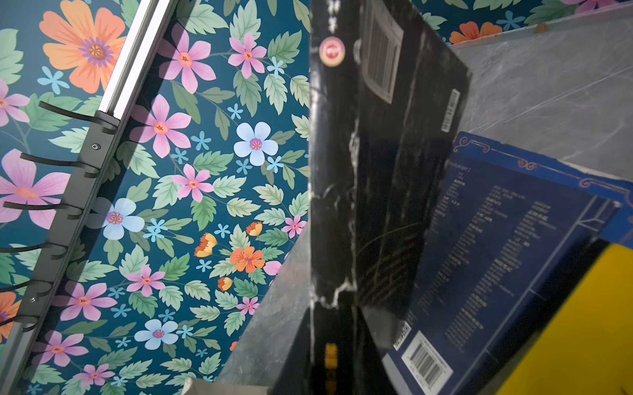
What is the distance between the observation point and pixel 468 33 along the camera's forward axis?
351mm

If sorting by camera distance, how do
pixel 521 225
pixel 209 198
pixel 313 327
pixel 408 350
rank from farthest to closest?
pixel 209 198, pixel 408 350, pixel 521 225, pixel 313 327

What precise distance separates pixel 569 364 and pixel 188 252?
574 millimetres

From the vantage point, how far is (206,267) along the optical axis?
20.26 inches

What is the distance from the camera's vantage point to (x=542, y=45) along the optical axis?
24.0 centimetres

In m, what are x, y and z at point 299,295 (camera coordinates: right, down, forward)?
(-0.053, 0.189, 0.437)

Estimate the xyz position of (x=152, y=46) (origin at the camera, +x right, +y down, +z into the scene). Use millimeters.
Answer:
(-260, -204, 330)

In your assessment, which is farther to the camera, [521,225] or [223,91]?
[223,91]

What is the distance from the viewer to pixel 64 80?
1.074ft

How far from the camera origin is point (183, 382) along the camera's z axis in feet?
2.015

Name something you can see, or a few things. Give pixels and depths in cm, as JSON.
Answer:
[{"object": "blue book", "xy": [496, 239], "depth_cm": 16.1}]

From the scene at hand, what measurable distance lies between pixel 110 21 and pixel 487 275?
21.13 inches

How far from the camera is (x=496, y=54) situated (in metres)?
0.284

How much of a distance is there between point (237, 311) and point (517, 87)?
687mm

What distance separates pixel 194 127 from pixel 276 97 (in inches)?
6.38

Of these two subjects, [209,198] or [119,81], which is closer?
[119,81]

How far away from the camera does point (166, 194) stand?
1.438ft

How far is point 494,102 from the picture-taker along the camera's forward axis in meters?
0.261
